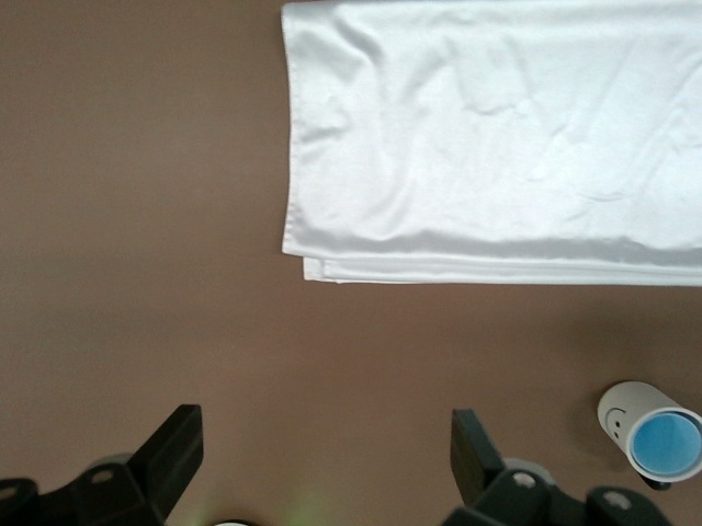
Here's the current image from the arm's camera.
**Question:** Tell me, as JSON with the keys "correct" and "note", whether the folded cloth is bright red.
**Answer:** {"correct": false, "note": "The folded cloth is white, not red."}

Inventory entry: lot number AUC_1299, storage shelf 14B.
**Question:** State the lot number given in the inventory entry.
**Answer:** Lot number AUC_1299

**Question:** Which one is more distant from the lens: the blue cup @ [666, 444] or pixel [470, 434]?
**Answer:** the blue cup @ [666, 444]

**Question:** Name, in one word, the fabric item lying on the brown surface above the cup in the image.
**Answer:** Cloth

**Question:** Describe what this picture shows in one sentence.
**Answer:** A folded white cloth and a white cup with a blue inside and a small face drawn on it rest on a brown surface, with two dark gripper fingers at the bottom edge.

